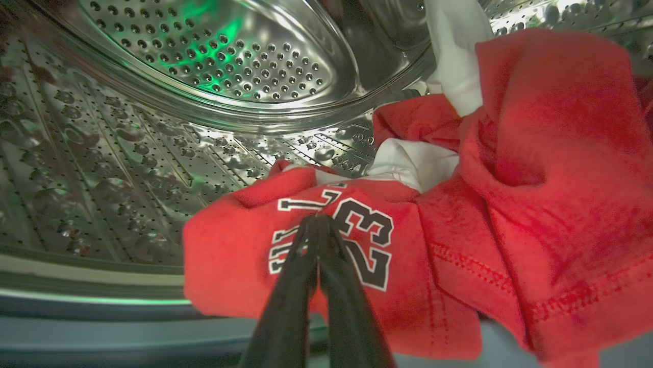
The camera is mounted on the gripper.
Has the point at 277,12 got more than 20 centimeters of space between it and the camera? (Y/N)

Y.

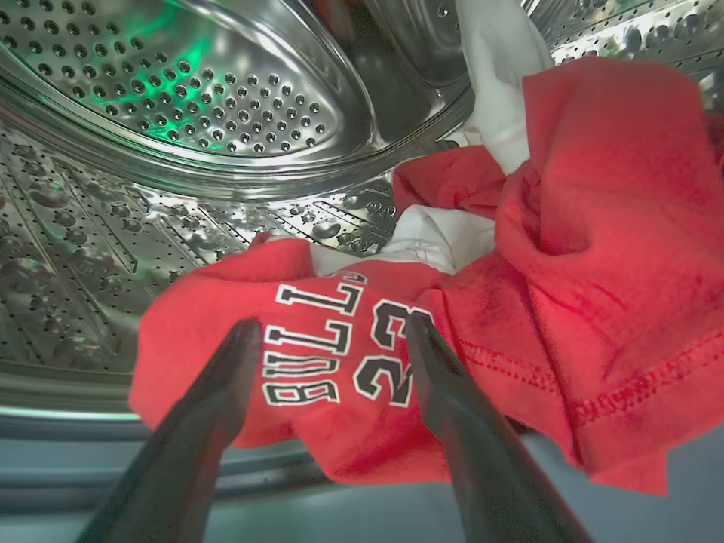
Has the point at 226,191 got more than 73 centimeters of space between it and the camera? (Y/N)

N.

